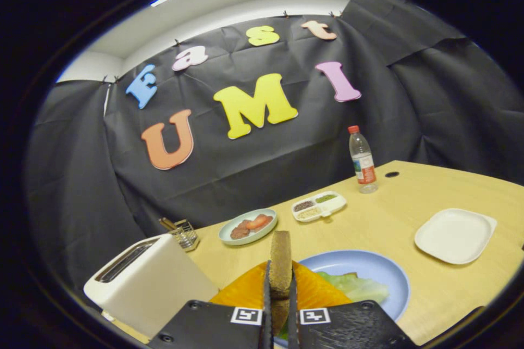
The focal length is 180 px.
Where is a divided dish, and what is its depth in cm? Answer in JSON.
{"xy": [319, 205], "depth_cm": 53.3}
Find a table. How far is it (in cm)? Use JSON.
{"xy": [401, 214], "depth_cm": 34.4}
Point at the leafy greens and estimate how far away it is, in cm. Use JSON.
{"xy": [361, 287], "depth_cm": 16.5}
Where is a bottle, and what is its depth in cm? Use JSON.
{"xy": [362, 160], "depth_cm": 49.0}
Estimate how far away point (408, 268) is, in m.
0.184
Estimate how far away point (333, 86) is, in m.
0.747
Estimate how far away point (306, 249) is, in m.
0.342
